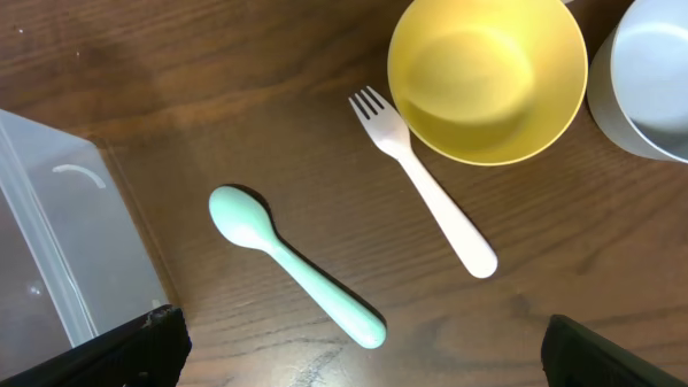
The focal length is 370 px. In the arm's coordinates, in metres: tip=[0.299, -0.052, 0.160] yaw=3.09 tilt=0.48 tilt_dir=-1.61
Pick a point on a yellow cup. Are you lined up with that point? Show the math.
Yellow cup: pixel (489, 56)
Where the gripper would land: (362, 267)
Gap right in the image ≈ 0.091 m
Gap up in the image ≈ 0.150 m
Image right, in the arm's axes = (cos(yaw), sin(yaw)) = (cos(3.09), sin(3.09)) = (-0.999, 0.052)
Image up, in the arm's axes = (-sin(yaw), cos(yaw)) = (-0.052, -0.999)
Move = gap right × image right + gap up × image up = 0.091 × (-0.999, 0.052) + 0.150 × (-0.052, -0.999) = (-0.099, -0.145) m
New position = tip + move = (0.299, -0.052) + (-0.099, -0.145) = (0.200, -0.197) m
Distance to move = √((-0.099)² + (-0.145)²) = 0.176 m
Lined up (within 0.02 m)? 0.176 ≥ 0.02, so no
